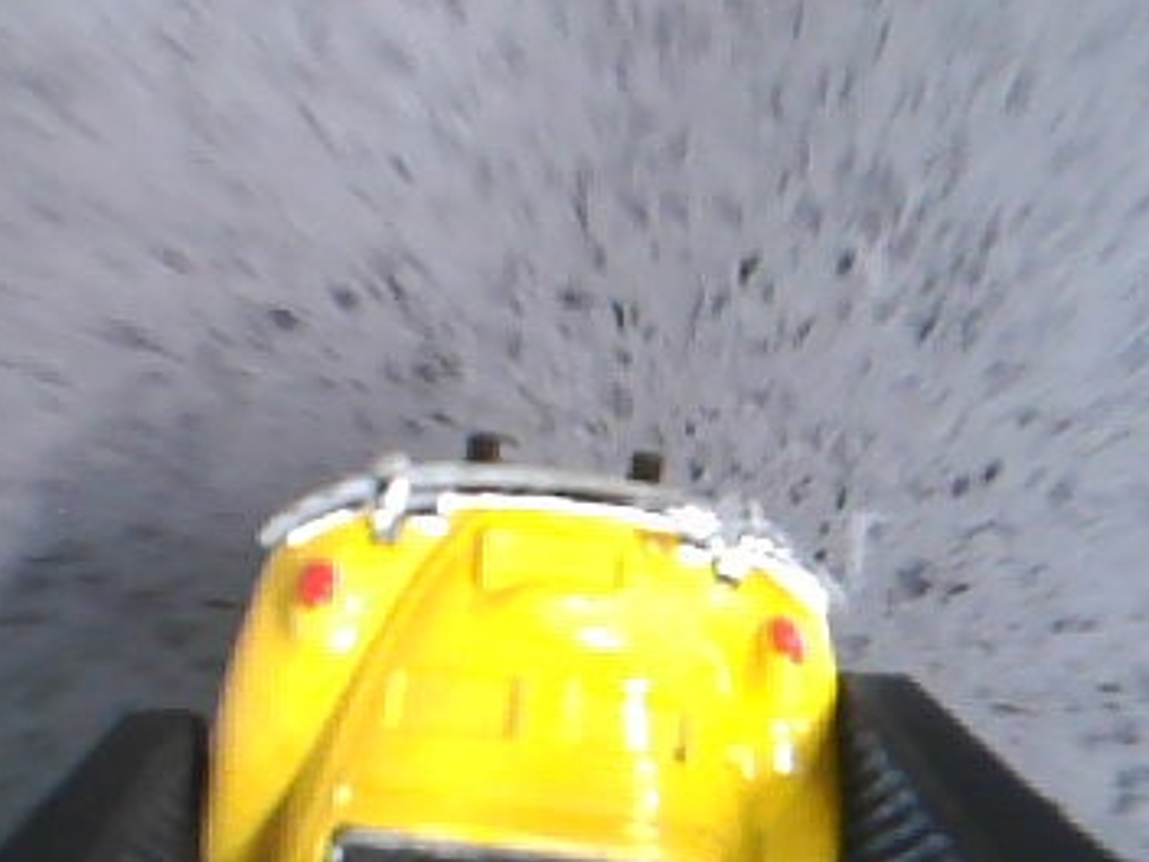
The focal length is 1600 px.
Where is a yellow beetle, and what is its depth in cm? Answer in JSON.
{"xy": [523, 830], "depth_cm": 10.1}
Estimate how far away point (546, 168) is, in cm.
17.3
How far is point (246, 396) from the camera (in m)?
0.179
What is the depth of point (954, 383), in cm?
16.9
